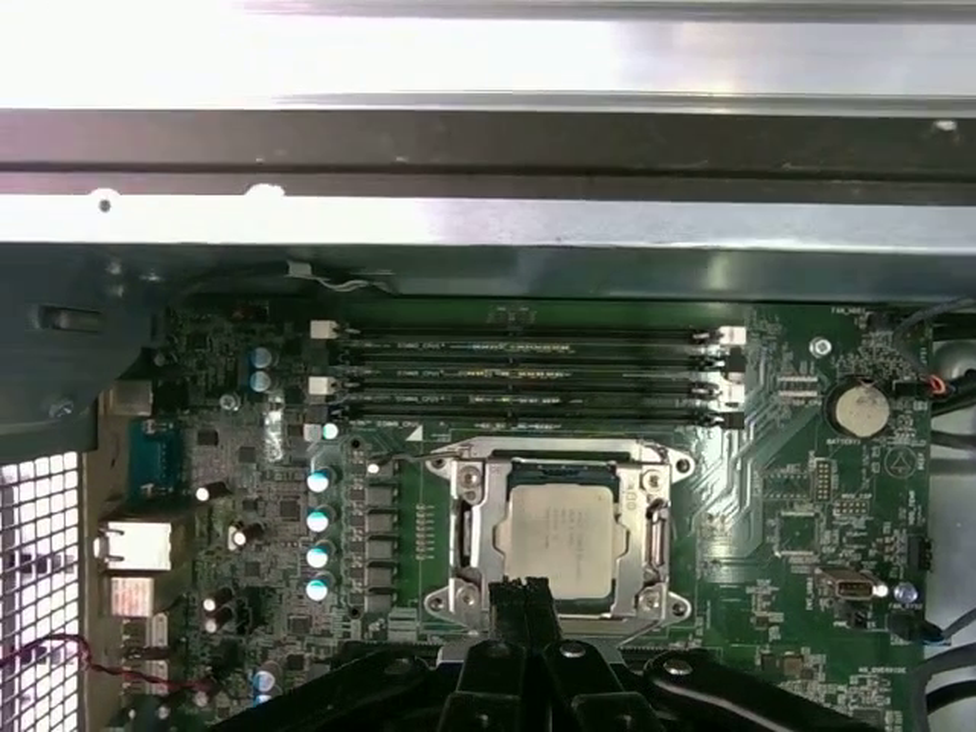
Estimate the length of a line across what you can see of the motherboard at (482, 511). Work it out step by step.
Real size ~ 30.2 cm
Edge pixels: (119, 511), (924, 513)
Apparent size = sqrt((924 - 119)**2 + (513 - 511)**2) = 805 px
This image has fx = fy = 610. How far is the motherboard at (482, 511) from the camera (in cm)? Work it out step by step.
Depth = focal length * real size / apparent size = 610 * 30.2 / 805 = 22.9 cm
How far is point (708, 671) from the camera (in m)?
0.106
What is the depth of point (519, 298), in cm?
22.4
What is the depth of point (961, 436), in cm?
24.6
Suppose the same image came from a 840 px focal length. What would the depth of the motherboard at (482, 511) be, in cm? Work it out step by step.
Depth = focal length * real size / apparent size = 840 * 30.2 / 805 = 31.5 cm
